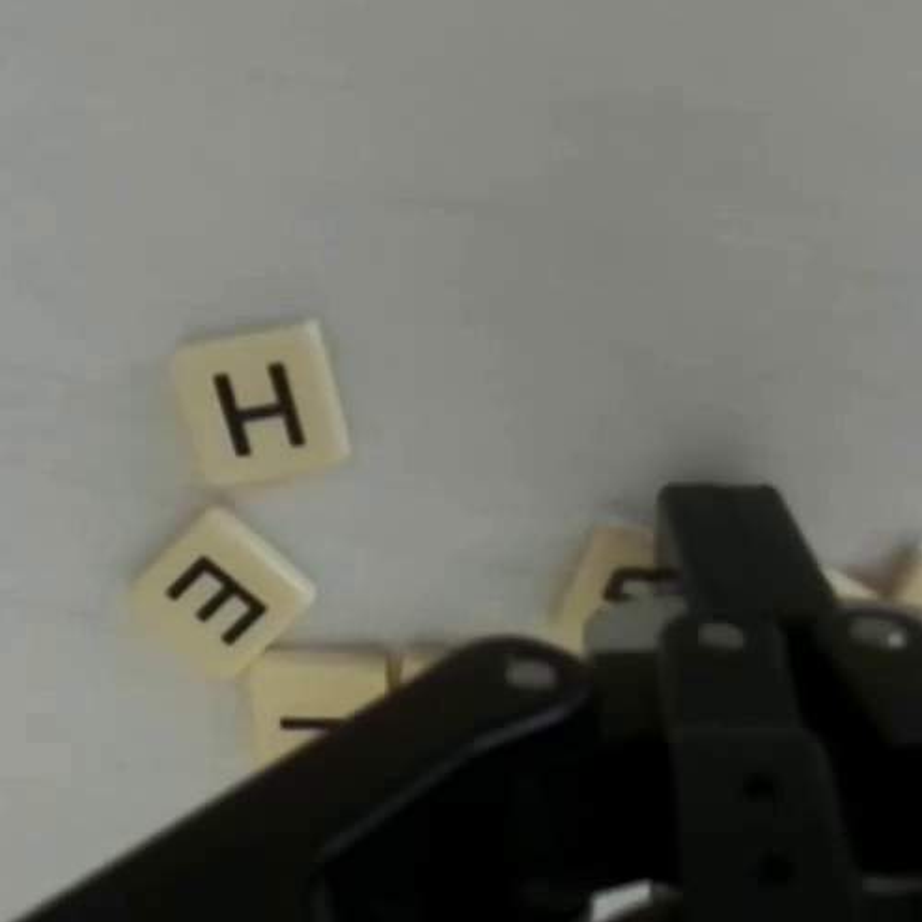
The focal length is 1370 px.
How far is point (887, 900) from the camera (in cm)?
9.6
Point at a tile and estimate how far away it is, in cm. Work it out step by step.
Position in the image: (254, 377)
Opposite edges: (184, 425), (337, 388)
Apparent span = sqrt((337 - 184)^2 + (425 - 388)^2) = 157 px
Real span: about 2.0 cm
Distance = focal length * real span / apparent span = 1370 * 2.0 / 157 = 17.5 cm
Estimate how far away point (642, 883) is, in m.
0.128
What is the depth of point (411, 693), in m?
0.118
